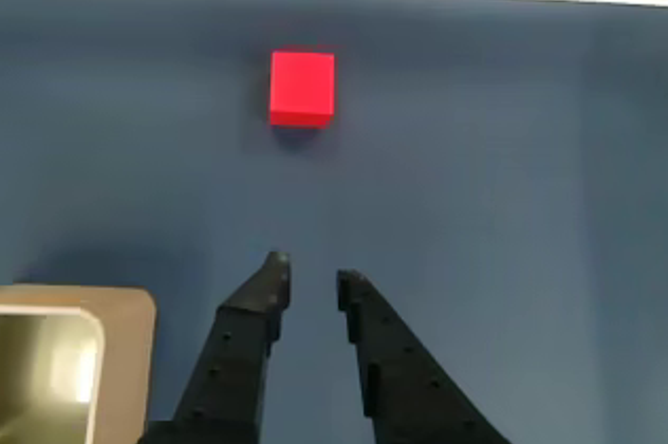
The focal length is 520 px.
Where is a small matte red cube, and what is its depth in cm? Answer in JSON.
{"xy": [301, 75], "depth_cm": 25.2}
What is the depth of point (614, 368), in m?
0.259
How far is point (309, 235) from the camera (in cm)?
25.9
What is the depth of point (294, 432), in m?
0.244
